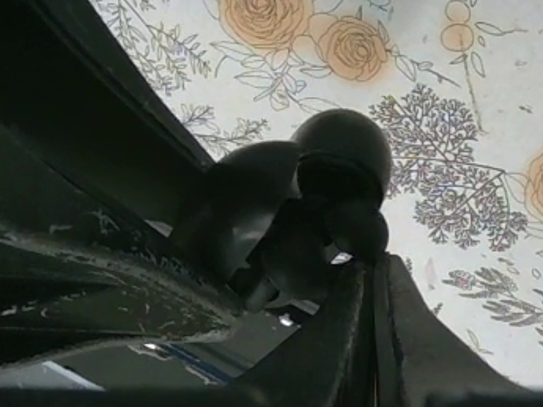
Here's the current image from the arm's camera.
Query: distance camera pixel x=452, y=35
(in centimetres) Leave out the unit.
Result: 25.4
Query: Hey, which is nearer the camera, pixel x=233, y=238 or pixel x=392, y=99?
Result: pixel x=233, y=238
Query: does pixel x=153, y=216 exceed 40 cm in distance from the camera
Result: no
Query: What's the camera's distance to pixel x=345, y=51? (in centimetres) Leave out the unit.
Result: 27.5
